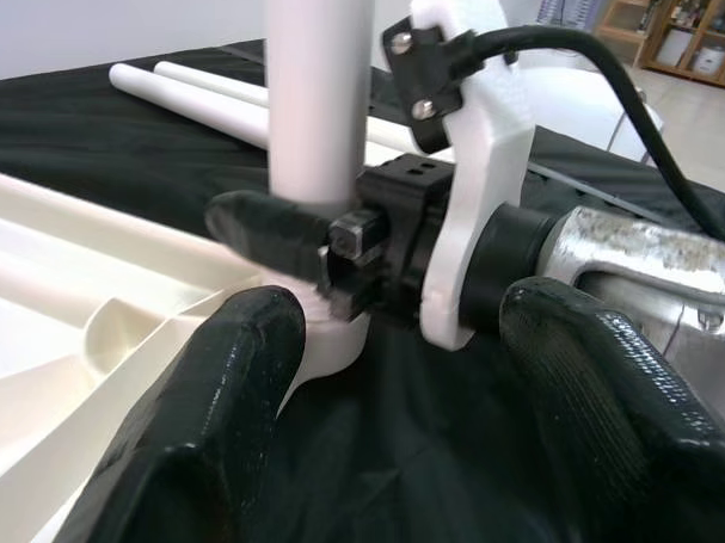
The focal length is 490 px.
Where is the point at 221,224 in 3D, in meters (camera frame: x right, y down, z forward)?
(-0.052, -0.017, 0.180)

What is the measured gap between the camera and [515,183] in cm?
15.9

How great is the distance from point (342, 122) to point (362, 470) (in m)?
0.15

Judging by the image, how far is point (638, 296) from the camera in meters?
0.13

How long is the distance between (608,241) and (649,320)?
0.078 ft

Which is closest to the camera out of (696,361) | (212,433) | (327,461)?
(212,433)

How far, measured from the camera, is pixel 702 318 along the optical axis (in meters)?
0.13

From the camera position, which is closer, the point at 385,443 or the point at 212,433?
the point at 212,433

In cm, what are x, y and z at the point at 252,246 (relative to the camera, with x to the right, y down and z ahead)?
(-3.8, -0.9, 17.2)

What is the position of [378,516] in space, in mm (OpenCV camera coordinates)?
(7, 104, 207)

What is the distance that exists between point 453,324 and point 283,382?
0.275ft

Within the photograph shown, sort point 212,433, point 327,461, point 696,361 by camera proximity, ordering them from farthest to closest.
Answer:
1. point 327,461
2. point 696,361
3. point 212,433

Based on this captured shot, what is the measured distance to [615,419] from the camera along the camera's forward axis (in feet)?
0.20

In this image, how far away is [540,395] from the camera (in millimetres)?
83

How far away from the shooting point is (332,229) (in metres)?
0.16

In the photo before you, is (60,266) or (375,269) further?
(60,266)

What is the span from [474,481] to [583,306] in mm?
168

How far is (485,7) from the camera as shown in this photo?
134 millimetres

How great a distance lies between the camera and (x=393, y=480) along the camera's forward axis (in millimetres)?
220

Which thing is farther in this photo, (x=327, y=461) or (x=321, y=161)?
(x=327, y=461)

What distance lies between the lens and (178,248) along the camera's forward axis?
25.0 cm

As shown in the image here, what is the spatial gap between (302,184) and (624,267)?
10.4 centimetres

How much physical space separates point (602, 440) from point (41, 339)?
0.775 ft
